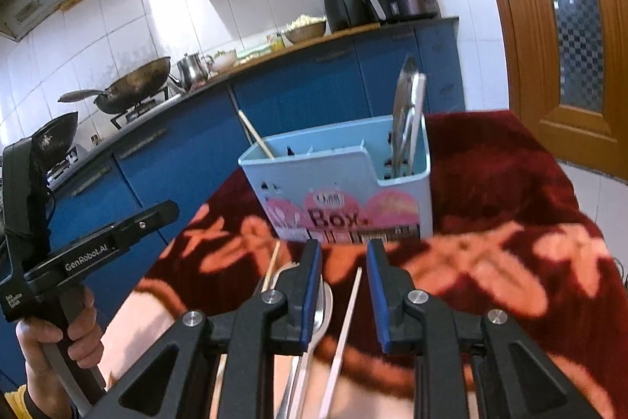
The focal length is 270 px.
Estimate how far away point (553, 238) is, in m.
0.186
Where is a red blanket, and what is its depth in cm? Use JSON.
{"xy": [513, 243], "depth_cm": 20.2}
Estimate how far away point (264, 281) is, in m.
0.245
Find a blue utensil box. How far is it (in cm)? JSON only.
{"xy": [328, 192], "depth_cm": 24.7}
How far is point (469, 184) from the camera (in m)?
0.298
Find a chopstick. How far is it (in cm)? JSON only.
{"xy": [335, 374], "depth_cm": 15.5}
